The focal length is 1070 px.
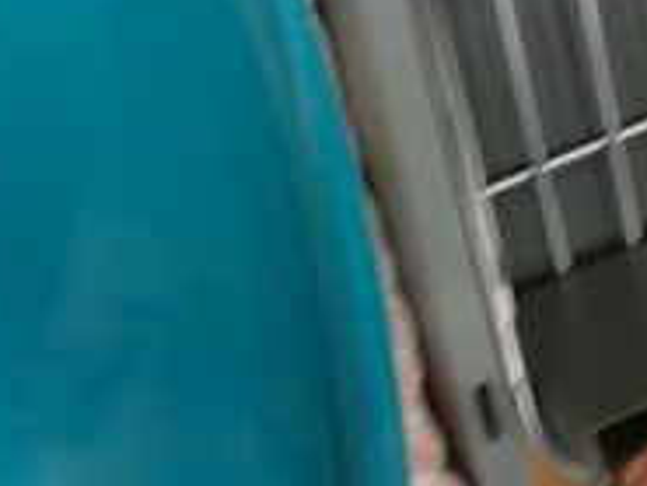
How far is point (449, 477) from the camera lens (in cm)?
34.8

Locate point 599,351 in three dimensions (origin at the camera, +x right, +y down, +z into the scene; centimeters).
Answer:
(8.8, 3.4, 34.5)

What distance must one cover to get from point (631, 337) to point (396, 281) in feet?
0.26

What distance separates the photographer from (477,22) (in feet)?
1.26

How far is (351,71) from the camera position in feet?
1.00

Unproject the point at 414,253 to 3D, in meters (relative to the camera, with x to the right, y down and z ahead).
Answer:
(0.027, 0.003, 0.318)

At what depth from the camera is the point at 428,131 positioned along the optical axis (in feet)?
0.98

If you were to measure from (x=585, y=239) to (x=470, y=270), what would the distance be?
0.12 meters

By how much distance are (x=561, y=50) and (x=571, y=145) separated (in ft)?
0.12

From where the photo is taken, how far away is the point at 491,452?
341 mm

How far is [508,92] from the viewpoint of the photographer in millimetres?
397

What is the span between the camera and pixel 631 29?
403 millimetres

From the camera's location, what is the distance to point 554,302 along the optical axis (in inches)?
15.34

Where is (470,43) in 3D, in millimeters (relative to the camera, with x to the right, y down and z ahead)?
(54, -73, 387)

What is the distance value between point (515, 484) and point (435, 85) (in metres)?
0.13

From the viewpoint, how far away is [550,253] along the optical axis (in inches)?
16.34

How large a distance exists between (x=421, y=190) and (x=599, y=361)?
0.278ft

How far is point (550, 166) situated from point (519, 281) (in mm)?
46
